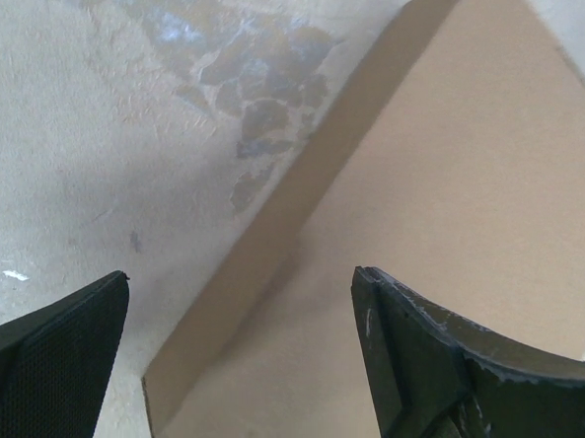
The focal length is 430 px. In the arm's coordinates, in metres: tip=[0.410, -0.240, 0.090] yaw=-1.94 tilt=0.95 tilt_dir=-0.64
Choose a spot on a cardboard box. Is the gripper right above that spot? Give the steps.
Cardboard box: at (493, 198)
Going straight down, the gripper lands at: (200, 259)
Offset right in the image ≈ 0.130 m
Offset up in the image ≈ 0.031 m
Image right, in the arm's axes = (cos(yaw), sin(yaw)) = (cos(-1.94), sin(-1.94)) = (-0.361, -0.933)
Image up, in the arm's axes = (-sin(yaw), cos(yaw)) = (0.933, -0.361)
Move = offset right × image right + offset up × image up = 0.130 × (-0.361, -0.933) + 0.031 × (0.933, -0.361) = (-0.018, -0.132) m
Goal = tip + move = (0.410, -0.240) + (-0.018, -0.132) = (0.392, -0.372) m
Distance to move = √((-0.018)² + (-0.132)²) = 0.133 m
Lined up (within 0.02 m)? 0.133 ≥ 0.02, so no
